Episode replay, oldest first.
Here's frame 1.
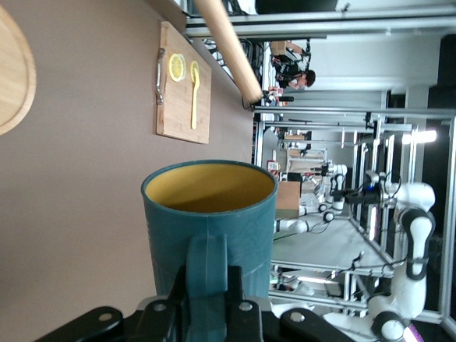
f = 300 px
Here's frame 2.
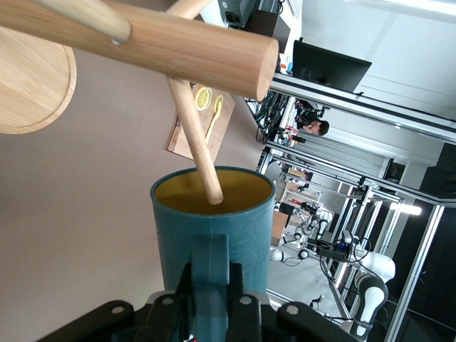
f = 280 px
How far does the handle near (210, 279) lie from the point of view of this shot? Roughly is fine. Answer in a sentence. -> That's 13 cm.
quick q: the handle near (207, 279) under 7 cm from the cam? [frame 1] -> no
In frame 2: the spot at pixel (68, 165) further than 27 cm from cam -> yes
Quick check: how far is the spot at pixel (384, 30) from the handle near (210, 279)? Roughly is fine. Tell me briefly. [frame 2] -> approx 364 cm
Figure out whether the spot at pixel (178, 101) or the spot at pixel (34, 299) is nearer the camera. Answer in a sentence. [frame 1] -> The spot at pixel (34, 299) is nearer.
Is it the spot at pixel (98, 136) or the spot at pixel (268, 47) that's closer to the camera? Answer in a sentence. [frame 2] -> The nearer one is the spot at pixel (268, 47).
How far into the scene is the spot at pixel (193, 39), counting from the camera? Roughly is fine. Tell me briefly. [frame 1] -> Close to 77 cm.
